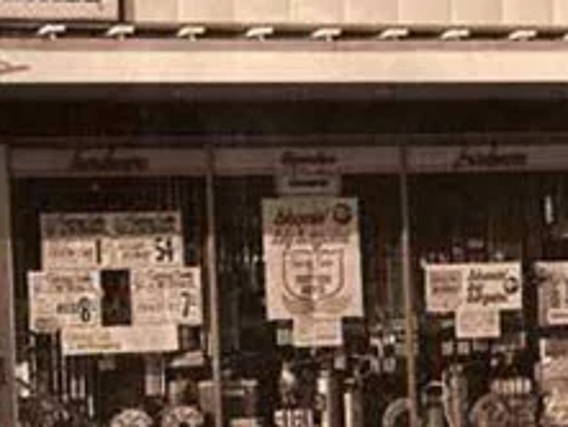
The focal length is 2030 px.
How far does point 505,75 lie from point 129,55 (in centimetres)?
307

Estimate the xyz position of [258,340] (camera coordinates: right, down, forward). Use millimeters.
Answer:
(-213, 1038, 16648)

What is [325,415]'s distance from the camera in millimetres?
16794

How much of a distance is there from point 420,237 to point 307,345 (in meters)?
1.35

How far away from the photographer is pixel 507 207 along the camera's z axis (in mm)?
17466

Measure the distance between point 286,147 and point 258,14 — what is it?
1371 mm

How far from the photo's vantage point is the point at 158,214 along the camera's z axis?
53.6 feet

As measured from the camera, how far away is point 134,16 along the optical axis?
15.4 m

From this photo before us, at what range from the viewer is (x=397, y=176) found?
55.9 feet

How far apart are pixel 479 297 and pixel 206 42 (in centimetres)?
365

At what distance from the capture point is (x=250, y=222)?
54.5 feet

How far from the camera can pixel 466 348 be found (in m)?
17.3

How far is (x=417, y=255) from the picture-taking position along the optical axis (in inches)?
675

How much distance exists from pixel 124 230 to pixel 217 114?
1.20 m

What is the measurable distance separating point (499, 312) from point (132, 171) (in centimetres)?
347

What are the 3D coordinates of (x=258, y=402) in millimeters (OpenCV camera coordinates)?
(-212, 1537, 16600)

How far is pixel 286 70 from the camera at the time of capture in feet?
50.5

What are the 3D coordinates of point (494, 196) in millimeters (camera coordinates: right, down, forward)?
(1766, -141, 17408)
